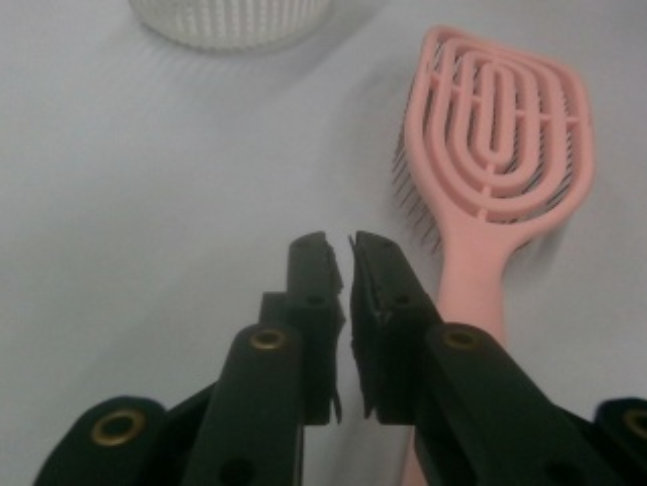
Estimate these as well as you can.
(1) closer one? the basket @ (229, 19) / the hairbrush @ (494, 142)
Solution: the hairbrush
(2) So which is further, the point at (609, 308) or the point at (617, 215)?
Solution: the point at (617, 215)
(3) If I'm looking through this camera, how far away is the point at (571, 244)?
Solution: roughly 19.0 centimeters
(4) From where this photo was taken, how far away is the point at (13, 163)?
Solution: roughly 17.2 centimeters
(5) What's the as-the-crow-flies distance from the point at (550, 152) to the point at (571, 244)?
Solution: roughly 4.4 centimeters
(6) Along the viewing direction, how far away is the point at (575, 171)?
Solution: roughly 16.7 centimeters
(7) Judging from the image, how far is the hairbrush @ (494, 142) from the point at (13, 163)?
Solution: roughly 19.5 centimeters
